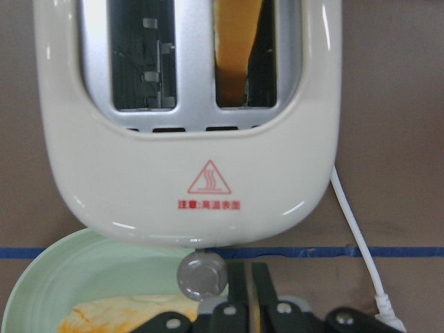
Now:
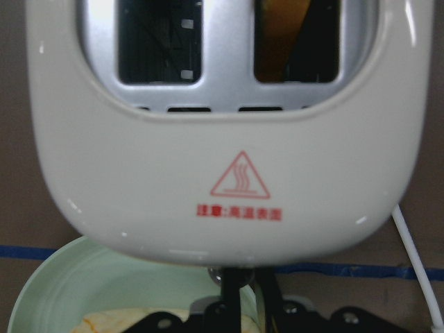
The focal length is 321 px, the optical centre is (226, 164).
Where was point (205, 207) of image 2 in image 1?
[184, 202]
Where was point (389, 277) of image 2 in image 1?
[339, 256]
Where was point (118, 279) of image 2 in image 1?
[104, 271]
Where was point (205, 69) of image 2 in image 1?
[179, 99]
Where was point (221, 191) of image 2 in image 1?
[195, 190]
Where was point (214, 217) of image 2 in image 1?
[191, 209]
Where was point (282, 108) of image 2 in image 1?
[238, 127]
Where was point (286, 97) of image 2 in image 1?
[240, 119]
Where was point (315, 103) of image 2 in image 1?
[261, 123]
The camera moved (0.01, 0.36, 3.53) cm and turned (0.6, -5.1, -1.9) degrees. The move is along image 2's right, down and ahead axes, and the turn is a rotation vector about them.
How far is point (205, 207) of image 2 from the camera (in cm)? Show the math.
In image 1: (184, 202)
Lens distortion: small
Corrected for the turn = (184, 202) rotated by (-0.6, 5.1, 1.9) degrees = (211, 204)
Shift in x = 211 − 205 = 6 px, too small to triangulate
Depth ≈ 9.6 cm
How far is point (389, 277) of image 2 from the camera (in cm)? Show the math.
In image 1: (339, 256)
Lens distortion: small
Corrected for the turn = (339, 256) rotated by (-0.6, 5.1, 1.9) degrees = (369, 267)
Shift in x = 369 − 389 = -20 px
Pixels from centre = 369 − 226 = 143 px
Depth = (focal length × move right − pixels from centre × move ahead) ÷ shift = (321 × 0.01 − 143 × 3.53) ÷ (-20) = (3.21 − 504.79) ÷ (-20) = -501.58 ÷ (-20) = 25.1 cm
